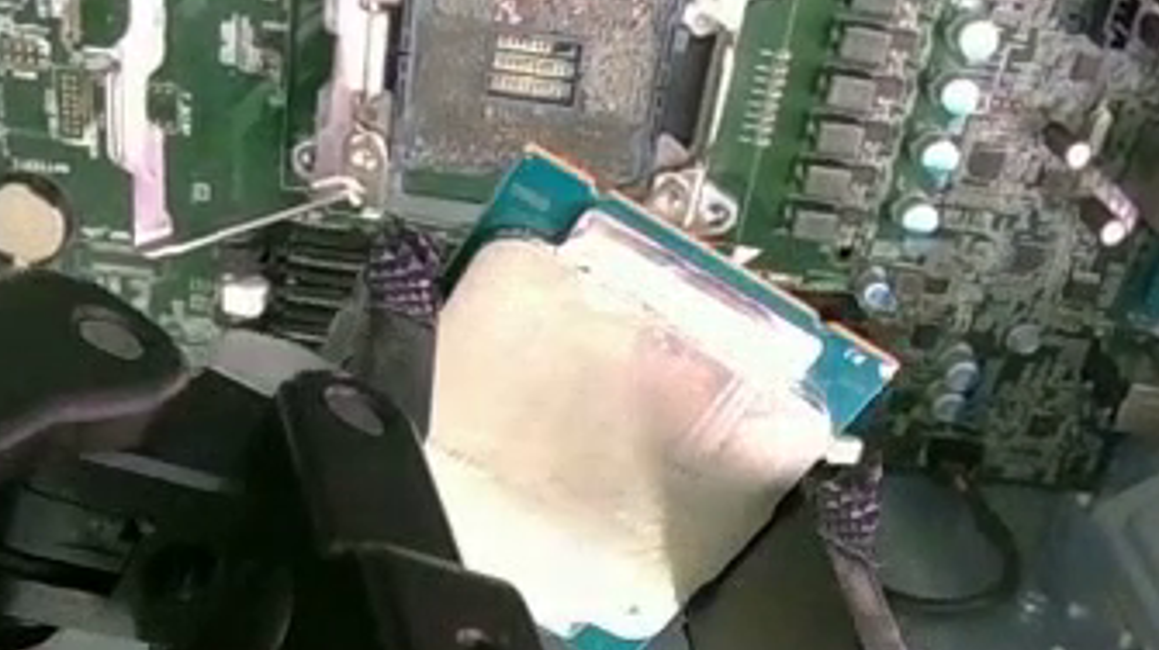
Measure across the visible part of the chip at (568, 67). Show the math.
True size ≈ 5.8 cm
Opposite edges: (403, 52), (672, 77)
Apparent size = √((672 − 403)² + (77 − 52)²) = 270 px
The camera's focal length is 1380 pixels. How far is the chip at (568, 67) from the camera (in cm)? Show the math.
Depth = focal length × true size / apparent size = 1380 × 5.8 / 270 = 29.6 cm
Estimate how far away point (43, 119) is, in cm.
30.9
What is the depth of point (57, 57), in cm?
30.1
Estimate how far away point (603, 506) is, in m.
0.14
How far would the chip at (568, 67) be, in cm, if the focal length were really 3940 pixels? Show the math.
Depth = focal length × true size / apparent size = 3940 × 5.8 / 270 = 84.6 cm
